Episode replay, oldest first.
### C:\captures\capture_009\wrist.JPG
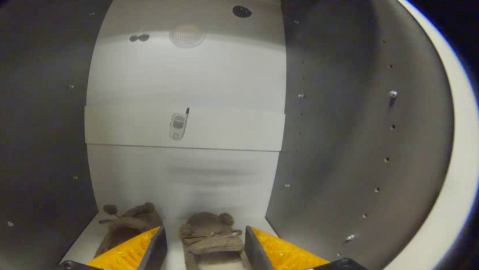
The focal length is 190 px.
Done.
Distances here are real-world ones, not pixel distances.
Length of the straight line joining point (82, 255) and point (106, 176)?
Estimated: 164 mm.
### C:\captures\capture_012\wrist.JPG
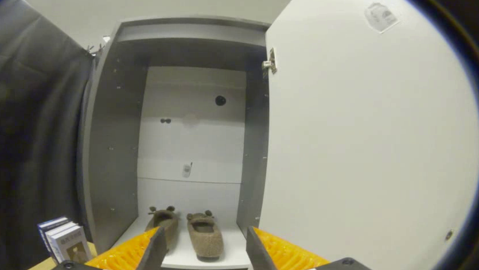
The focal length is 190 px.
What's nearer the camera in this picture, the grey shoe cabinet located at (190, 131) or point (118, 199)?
That would be point (118, 199).
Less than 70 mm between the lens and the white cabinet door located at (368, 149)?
No
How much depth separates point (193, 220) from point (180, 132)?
Point (180, 132) sits 179 mm further back.
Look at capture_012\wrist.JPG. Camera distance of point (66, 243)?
Depth: 312 mm.
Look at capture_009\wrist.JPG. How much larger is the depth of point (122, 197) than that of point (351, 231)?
Something like 129 mm.
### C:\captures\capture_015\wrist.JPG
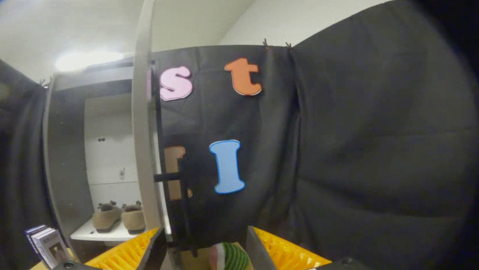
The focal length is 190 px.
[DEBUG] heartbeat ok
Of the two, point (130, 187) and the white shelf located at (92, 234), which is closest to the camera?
The nearer one is the white shelf located at (92, 234).
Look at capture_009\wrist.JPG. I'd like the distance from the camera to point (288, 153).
I'd say 300 mm.
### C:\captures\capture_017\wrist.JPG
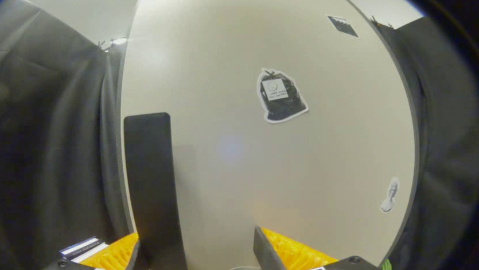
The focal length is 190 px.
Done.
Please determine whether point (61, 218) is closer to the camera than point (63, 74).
Yes
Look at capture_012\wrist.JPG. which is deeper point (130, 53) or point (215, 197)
Point (215, 197), by depth.
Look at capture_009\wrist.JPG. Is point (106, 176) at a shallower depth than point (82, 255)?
No
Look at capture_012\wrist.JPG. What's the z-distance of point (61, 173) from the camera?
621 mm or so.
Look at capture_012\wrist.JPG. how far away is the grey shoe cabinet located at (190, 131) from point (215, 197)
Around 262 mm, point to point.
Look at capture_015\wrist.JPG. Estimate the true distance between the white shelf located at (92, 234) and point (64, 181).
Best guess: 224 mm.
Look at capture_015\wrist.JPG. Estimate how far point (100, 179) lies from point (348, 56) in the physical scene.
They're about 1281 mm apart.
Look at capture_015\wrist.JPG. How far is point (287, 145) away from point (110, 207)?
Roughly 910 mm.
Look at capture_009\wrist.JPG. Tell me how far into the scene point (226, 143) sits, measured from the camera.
Point (226, 143) sits about 301 mm away.
